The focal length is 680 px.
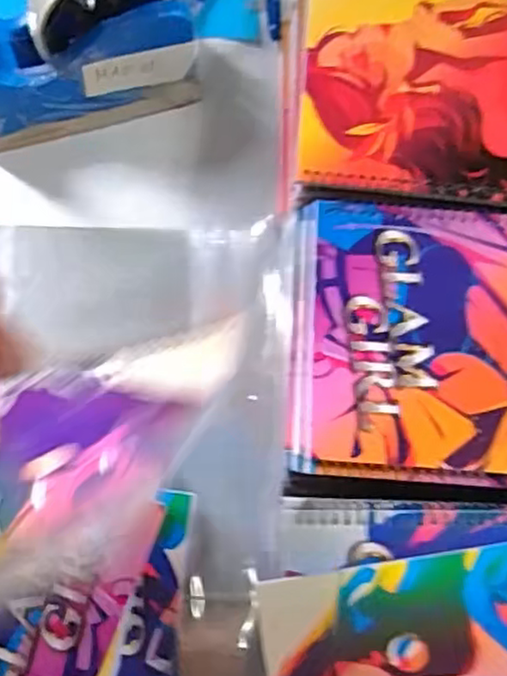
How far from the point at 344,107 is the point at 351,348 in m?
0.146

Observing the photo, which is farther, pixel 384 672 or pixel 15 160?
pixel 15 160

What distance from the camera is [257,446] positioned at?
426 mm

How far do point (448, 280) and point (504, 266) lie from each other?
0.112 feet

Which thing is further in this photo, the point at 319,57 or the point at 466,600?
the point at 319,57

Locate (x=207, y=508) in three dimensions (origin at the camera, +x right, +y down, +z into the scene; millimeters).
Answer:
(-30, 106, 418)

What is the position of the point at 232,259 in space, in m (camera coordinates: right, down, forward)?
(-0.016, -0.050, 0.443)

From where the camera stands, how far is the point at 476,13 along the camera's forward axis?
0.438 metres

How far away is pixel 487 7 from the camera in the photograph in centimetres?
44.1

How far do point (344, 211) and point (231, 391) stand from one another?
5.09 inches

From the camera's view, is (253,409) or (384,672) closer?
(384,672)

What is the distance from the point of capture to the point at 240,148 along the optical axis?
1.558 feet

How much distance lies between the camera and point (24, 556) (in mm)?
358

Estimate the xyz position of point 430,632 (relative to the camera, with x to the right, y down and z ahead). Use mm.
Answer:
(84, 144, 342)

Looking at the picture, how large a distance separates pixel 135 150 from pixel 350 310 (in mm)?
197

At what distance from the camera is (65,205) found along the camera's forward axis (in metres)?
0.450

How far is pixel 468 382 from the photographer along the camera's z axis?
0.378 m

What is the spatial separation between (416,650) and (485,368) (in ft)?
0.486

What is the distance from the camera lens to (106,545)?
36.6 cm

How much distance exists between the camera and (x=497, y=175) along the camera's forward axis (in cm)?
41.3

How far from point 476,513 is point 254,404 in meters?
0.139
